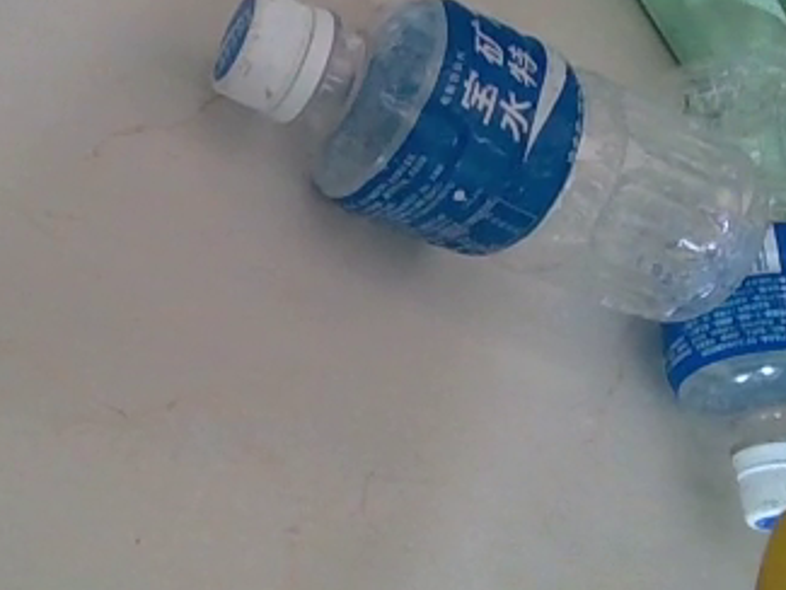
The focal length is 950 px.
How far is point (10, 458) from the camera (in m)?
0.199
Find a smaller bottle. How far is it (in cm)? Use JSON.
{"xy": [779, 366], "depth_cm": 28.3}
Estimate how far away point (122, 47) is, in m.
0.257
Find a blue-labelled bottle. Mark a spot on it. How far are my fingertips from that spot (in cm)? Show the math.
Where the fingertips would meet: at (283, 562), depth ≈ 9.4 cm
Blue-labelled bottle: at (455, 131), depth ≈ 23.4 cm
Ahead = object depth - fingertip depth = 23.4 - 9.4 = 14.0 cm
Right of the fingertips ≈ 4.5 cm
Down from the fingertips ≈ -5.4 cm
Total distance = √(ahead² + right² + down²) = √(14.0² + 4.5² + (-5.4)²) = 15.7 cm
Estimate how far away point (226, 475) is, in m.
0.224
